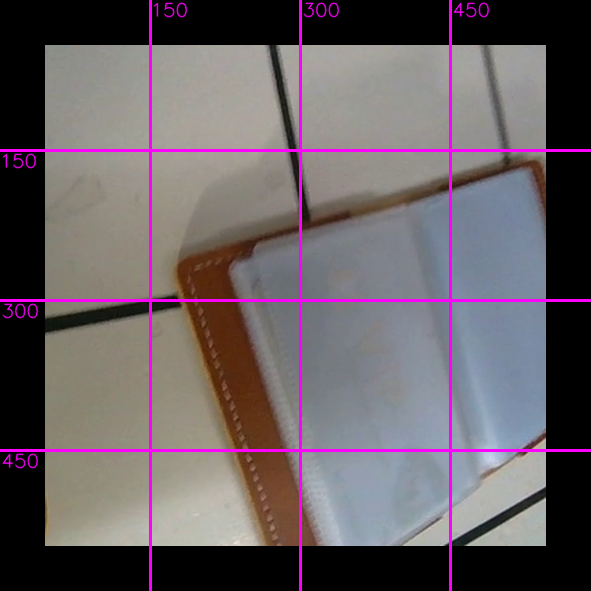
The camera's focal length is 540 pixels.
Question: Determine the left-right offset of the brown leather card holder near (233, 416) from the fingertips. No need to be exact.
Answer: left: 2 cm

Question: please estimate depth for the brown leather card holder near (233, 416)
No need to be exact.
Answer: 15 cm

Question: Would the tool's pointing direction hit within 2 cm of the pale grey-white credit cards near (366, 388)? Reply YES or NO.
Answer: NO

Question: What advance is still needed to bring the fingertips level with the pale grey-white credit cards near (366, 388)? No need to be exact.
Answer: 7 cm

